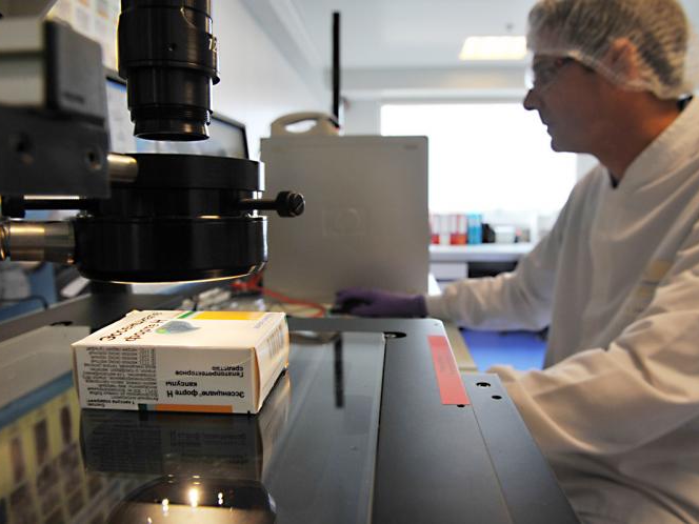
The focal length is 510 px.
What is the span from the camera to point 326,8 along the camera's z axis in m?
2.87

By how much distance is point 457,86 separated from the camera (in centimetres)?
437

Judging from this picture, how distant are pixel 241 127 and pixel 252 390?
1113 mm

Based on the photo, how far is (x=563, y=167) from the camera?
460 cm

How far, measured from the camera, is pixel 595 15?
3.45 feet

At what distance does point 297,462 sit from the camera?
340 mm

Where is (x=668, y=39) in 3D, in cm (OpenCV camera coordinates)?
(66, -46, 104)

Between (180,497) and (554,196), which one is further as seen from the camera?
(554,196)

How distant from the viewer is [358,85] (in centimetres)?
441

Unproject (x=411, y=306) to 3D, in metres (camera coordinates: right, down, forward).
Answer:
(0.14, 0.10, 1.18)

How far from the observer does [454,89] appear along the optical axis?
4414 millimetres

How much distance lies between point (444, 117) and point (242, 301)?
160 inches

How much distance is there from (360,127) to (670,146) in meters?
4.15

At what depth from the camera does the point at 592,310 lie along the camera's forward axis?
108 centimetres

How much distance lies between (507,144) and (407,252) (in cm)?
373

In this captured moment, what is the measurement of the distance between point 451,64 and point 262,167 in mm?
4306

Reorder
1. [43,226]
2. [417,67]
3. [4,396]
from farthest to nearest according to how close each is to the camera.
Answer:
[417,67] → [4,396] → [43,226]

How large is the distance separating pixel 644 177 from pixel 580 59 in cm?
29

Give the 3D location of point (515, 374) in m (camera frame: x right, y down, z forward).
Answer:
(0.25, 0.17, 0.75)

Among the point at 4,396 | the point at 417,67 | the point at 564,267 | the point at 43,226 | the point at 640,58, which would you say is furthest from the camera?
the point at 417,67

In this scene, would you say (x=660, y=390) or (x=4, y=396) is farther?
(x=660, y=390)

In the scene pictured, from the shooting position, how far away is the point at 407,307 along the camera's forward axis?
1177mm

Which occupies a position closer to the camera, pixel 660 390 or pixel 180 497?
pixel 180 497
